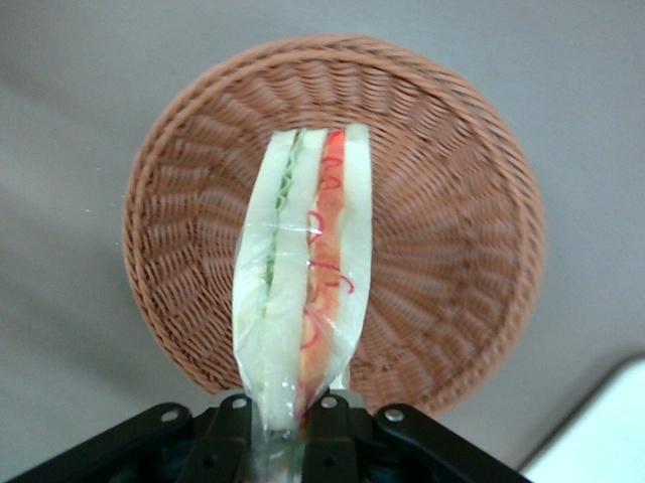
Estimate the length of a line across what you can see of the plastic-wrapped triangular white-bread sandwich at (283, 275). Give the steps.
True size ~ 5.0 cm
Opposite edges: (234, 273), (369, 279)
Size in the image = sqrt((369 - 234)**2 + (279 - 273)**2) = 135 px
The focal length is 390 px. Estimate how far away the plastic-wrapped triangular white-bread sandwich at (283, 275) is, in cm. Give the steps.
Distance = focal length * true size / size in the image = 390 * 5.0 / 135 = 14.4 cm
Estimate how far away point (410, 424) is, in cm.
10.5
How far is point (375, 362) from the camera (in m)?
0.33
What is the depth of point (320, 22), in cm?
27.6
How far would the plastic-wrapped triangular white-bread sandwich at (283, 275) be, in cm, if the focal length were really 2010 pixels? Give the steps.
Distance = focal length * true size / size in the image = 2010 * 5.0 / 135 = 74.4 cm
